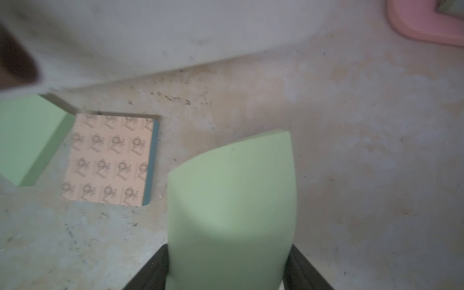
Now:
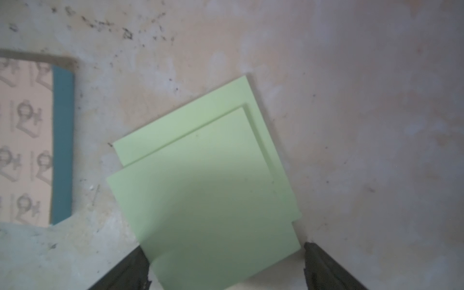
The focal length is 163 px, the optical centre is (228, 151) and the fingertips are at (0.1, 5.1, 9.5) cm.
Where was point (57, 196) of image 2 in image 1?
[146, 188]
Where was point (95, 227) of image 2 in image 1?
[162, 211]
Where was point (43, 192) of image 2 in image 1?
[140, 185]
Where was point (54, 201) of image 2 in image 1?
[145, 191]
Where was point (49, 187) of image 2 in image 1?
[144, 182]
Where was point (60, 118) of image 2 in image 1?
[152, 145]
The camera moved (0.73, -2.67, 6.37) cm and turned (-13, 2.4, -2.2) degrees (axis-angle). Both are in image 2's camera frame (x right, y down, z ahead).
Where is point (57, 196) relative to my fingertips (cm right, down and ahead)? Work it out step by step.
Match in image 1: (146, 188)
Lens distortion: small
Corrected for the turn = (146, 188) rotated by (13, -2.4, 2.2) degrees = (139, 148)
Parallax in x = 139 - 57 = 82 px
Pixels from centre = 139 - 228 = -89 px
Depth = (focal length × move right - pixels from centre × move ahead) / parallax = (163 × 0.73 - (-89) × 6.37) / 82 = (118.99 - (-566.93)) / 82 = 685.92 / 82 = 8.4 cm
Right of the camera = (x - centre x) × depth / focal length = (57 - 228) × 8.4 / 163 = -8.8 cm
Down from the camera = (y - centre y) × depth / focal length = (196 - 151) × 8.4 / 163 = 2.3 cm
From the fingertips = (right, down, depth) - fingertips = (-8.8, 2.3, 8.4) - (0.1, 5.1, 9.5) = (-8.9, -2.8, -1.1) cm
Between the fingers? no
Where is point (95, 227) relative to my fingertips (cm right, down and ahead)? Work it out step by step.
Match in image 1: (162, 211)
Lens distortion: small
Corrected for the turn = (162, 211) rotated by (13, -2.4, 2.2) degrees = (156, 170)
Parallax in x = 156 - 95 = 61 px
Pixels from centre = 156 - 228 = -72 px
Depth = (focal length × move right - pixels from centre × move ahead) / parallax = (163 × 0.73 - (-72) × 6.37) / 61 = (118.99 - (-458.64)) / 61 = 577.63 / 61 = 9.5 cm
Right of the camera ≈ -7.8 cm
Down from the camera ≈ 4.1 cm
From the fingertips = (right, down, depth) - fingertips = (-7.8, 4.1, 9.5) - (0.1, 5.1, 9.5) = (-7.9, -1.0, 0.0) cm
Between the fingers? no
